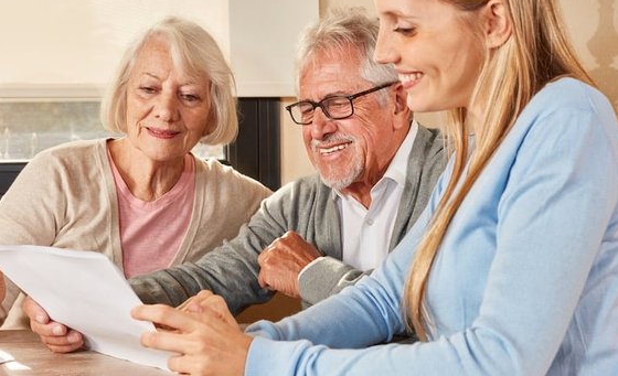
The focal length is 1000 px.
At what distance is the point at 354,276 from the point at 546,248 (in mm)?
798

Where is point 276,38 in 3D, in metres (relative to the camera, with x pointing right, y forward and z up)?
(-0.08, 2.38, 0.36)

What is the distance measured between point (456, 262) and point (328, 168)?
811 millimetres

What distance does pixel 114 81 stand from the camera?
7.20 ft

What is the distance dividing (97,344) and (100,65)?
1.02 m

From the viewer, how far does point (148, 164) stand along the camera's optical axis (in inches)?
86.5

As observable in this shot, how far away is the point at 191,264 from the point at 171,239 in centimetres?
20

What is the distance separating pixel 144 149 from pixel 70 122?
0.40 metres

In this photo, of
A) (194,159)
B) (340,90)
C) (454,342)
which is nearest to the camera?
(454,342)

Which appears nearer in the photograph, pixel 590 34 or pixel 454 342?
pixel 454 342

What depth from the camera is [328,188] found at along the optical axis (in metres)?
2.05

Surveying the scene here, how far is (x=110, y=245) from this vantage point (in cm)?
214

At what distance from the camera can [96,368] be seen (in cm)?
148

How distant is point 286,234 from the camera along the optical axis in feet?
6.46

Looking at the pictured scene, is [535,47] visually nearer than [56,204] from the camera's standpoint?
Yes

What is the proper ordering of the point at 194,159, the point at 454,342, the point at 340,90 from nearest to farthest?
the point at 454,342
the point at 340,90
the point at 194,159

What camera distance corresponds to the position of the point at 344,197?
2025 mm

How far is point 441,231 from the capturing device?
47.3 inches

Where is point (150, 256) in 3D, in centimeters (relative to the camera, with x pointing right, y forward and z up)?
(-35, 218, -15)

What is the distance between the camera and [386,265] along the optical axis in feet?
4.69

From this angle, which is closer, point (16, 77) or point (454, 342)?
point (454, 342)

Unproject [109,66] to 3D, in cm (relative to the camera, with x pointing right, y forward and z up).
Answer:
(-48, 242, 30)

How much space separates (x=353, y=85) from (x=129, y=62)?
54 cm
